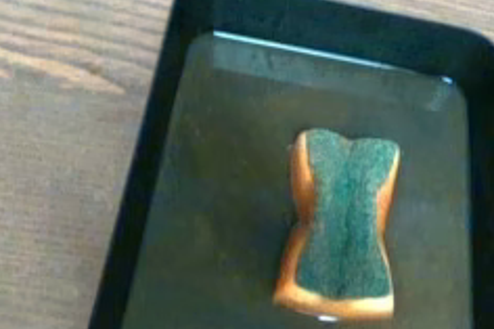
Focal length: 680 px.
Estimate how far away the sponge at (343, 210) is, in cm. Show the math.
True size ≈ 9.1 cm
Edge pixels: (332, 318), (351, 139)
Apparent size = √((351 − 332)² + (318 − 139)²) = 180 px
Depth = focal length × true size ÷ apparent size = 680 × 9.1 ÷ 180 = 34.4 cm
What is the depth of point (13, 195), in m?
0.330
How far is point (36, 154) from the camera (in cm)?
34.2
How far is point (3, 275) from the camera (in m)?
0.311
